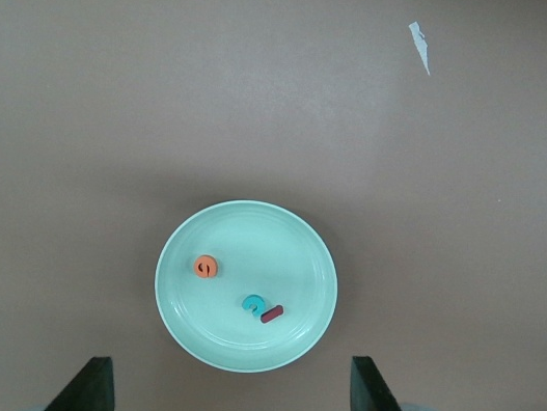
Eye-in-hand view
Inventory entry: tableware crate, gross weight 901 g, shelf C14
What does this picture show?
A round mint-green plate holding three small colourful pieces sits on a plain grey-brown surface, with two dark gripper fingers at the bottom edge and a pale scrap-like mark at the upper right.
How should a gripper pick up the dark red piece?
Pinch gently across its narrow sides
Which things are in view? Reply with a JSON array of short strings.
["mint-green plate", "small orange rounded piece", "small blue curved piece", "small dark red rod-shaped piece", "pale scrap-like mark", "two dark gripper fingers"]
What's the distance to the surface at (275, 27) from the camera position? No need to be exact. Answer in a sentence.
The surface at (275, 27) is at a depth of 413 millimeters.
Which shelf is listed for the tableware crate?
The tableware crate is listed on shelf C14.
what is distance between the green plate at (286, 250) and the surface at (275, 27)
No need to be exact. Answer in a sentence.
Between the green plate at (286, 250) and the surface at (275, 27), the distance is 235 millimeters.
Need depth of the green plate at (286, 250) from the camera. No need to be exact. Answer in a sentence.
The green plate at (286, 250) sits 446 millimeters from the camera.
